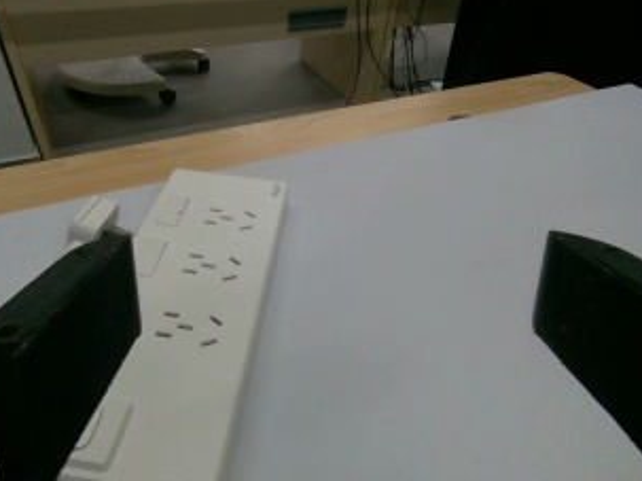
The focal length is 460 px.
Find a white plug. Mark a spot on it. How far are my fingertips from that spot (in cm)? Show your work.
Where the fingertips would meet: at (325, 257), depth ≈ 11.4 cm
White plug: at (94, 221), depth ≈ 27.7 cm
Ahead = object depth - fingertip depth = 27.7 - 11.4 = 16.3 cm
Right of the fingertips ≈ -12.6 cm
Down from the fingertips ≈ -1.1 cm
Straight-line distance = √(ahead² + right² + down²) = √(16.3² + (-12.6)² + (-1.1)²) = 20.6 cm
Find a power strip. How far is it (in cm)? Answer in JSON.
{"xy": [155, 437], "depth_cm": 19.2}
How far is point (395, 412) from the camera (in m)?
0.233
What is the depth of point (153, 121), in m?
1.654
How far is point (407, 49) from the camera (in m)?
1.738
